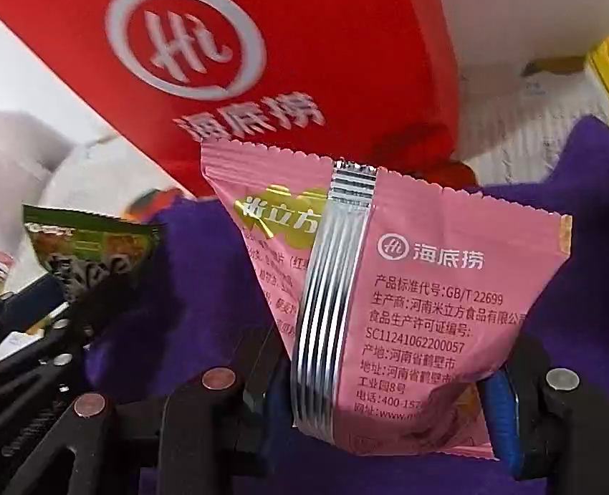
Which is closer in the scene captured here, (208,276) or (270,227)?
(270,227)

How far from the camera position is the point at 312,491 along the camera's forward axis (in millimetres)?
213

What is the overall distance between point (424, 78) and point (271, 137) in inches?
4.03

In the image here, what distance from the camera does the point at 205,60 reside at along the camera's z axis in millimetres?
206

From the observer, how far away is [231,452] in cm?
7.4

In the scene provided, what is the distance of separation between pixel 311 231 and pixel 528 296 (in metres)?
0.047

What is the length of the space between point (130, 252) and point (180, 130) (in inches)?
4.12

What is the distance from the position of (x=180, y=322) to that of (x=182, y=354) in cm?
2.5

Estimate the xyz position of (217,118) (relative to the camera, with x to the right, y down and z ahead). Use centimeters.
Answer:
(-5.4, -7.5, 25.4)

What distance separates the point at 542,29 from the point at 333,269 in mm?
299

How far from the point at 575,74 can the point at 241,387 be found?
0.322 meters

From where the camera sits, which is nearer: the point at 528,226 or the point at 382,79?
the point at 528,226

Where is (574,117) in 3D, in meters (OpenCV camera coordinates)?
(0.186, -0.088, 0.255)

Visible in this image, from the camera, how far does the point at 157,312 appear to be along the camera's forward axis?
1.001 ft

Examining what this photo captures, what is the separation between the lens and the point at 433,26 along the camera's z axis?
0.694 feet

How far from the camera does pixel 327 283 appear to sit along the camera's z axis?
89 millimetres

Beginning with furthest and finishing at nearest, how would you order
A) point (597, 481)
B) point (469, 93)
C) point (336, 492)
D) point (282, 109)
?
point (469, 93), point (282, 109), point (336, 492), point (597, 481)

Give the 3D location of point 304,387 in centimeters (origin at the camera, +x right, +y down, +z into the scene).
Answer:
(-0.1, 3.1, 9.3)

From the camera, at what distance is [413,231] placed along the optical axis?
8.6 centimetres

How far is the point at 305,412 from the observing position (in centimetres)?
9.5

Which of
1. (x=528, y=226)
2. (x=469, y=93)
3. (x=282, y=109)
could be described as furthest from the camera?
(x=469, y=93)

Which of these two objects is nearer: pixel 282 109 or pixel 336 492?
pixel 336 492

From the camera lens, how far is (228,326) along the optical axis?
284 mm
